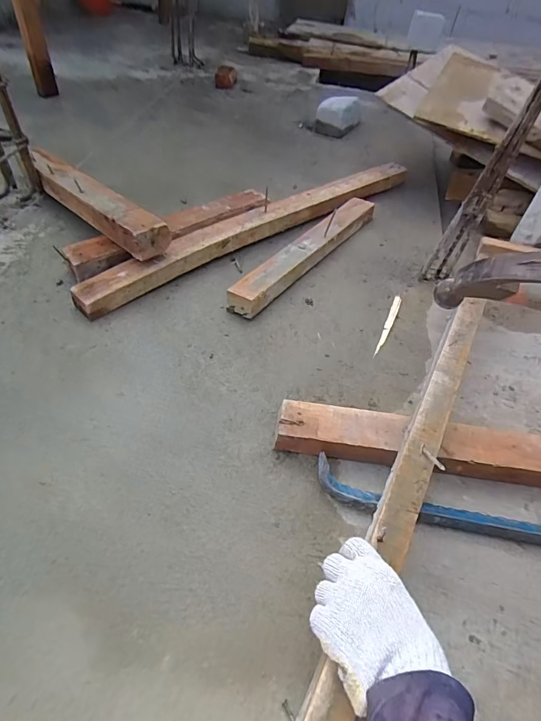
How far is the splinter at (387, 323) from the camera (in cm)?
75.7
